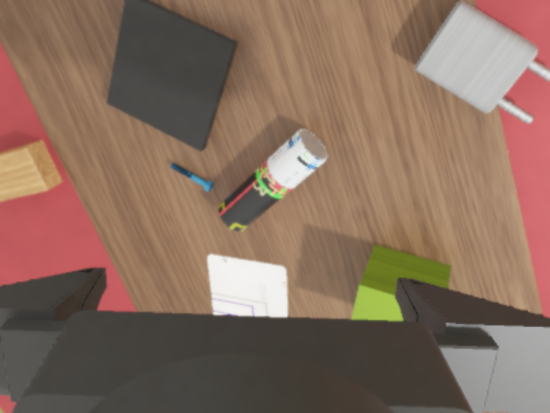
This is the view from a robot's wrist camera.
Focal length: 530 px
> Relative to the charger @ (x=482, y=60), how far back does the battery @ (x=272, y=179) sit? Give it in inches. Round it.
Just about 2 inches.
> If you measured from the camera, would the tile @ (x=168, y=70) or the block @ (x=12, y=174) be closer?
That's the tile.
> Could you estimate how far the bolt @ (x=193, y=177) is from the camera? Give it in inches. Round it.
Maybe 13 inches.
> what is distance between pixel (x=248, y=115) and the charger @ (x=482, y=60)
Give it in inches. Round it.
The distance is about 5 inches.
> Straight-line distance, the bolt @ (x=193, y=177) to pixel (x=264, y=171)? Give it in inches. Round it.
I'd say 2 inches.
